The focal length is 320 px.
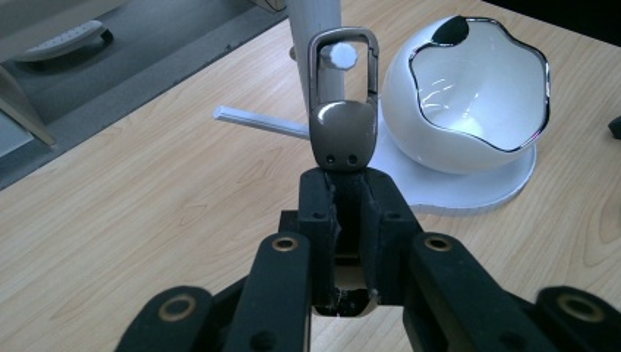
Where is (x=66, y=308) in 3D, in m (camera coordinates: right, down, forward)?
(-0.211, 0.114, 0.273)

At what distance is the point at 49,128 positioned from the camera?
1.321 metres

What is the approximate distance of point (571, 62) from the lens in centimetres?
37.8

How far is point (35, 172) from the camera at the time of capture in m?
0.363

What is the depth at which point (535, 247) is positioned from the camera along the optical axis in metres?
0.264

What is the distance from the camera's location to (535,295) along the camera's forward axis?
0.800 ft

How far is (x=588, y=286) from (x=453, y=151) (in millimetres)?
149

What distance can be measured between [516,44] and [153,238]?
371 mm

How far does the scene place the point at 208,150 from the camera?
35.6 cm

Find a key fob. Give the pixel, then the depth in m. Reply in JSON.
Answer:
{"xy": [344, 135], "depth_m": 0.105}

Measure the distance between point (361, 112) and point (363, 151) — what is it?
14 millimetres

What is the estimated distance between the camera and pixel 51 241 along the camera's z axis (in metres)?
0.311

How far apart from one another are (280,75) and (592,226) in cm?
36.1

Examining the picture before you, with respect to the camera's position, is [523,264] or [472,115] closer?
[523,264]

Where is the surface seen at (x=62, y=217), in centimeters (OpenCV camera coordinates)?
(-25.6, 4.3, 32.5)

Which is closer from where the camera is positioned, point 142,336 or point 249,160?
point 142,336

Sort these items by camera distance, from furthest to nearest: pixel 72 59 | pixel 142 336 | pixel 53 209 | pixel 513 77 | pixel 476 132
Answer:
1. pixel 72 59
2. pixel 53 209
3. pixel 476 132
4. pixel 513 77
5. pixel 142 336

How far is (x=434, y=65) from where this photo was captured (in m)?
0.295
